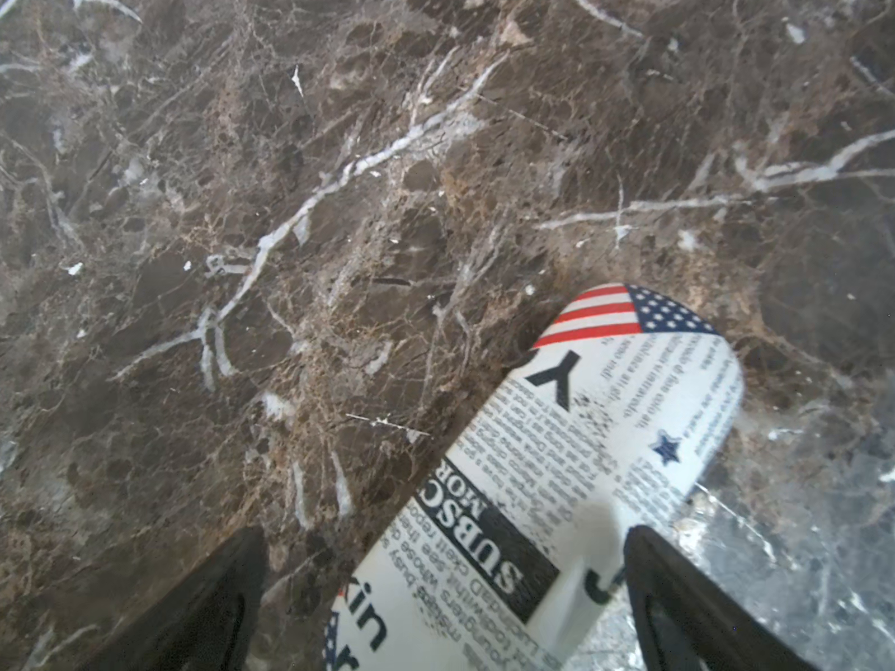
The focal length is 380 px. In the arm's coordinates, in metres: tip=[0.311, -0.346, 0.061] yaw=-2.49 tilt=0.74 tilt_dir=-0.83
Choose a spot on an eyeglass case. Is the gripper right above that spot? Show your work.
Eyeglass case: pixel (579, 465)
Spot straight below the gripper: (448, 533)
Error right in the image ≈ 0.039 m
Error up in the image ≈ 0.018 m
Image right, in the arm's axes = (cos(yaw), sin(yaw)) = (cos(-2.49), sin(-2.49)) = (-0.795, -0.606)
Image up, in the arm's axes = (-sin(yaw), cos(yaw)) = (0.606, -0.795)
Move = error right × image right + error up × image up = 0.039 × (-0.795, -0.606) + 0.018 × (0.606, -0.795) = (-0.020, -0.038) m
New position = tip + move = (0.311, -0.346) + (-0.020, -0.038) = (0.291, -0.384) m
Distance to move = √((-0.020)² + (-0.038)²) = 0.043 m
Lined up (within 0.02 m)? 0.043 ≥ 0.02, so no
